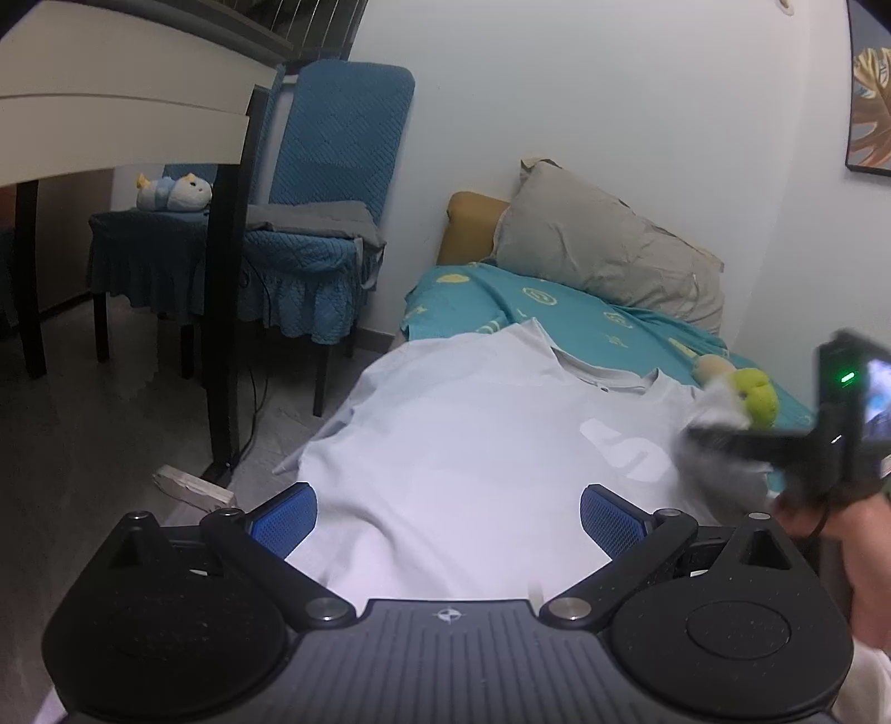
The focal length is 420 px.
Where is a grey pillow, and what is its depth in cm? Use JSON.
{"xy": [607, 245], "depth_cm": 95.3}
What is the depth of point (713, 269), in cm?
101.0
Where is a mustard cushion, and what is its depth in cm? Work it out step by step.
Location: (471, 223)
Opposite edges: (445, 226), (494, 238)
Size in pixels = √((494 − 445)² + (238 − 226)²) = 50 px
True size ≈ 13.2 cm
Distance from the camera = focal length × true size / size in pixels = 420 × 13.2 / 50 = 110.9 cm
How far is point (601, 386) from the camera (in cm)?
45.4
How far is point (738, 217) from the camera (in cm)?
105.7
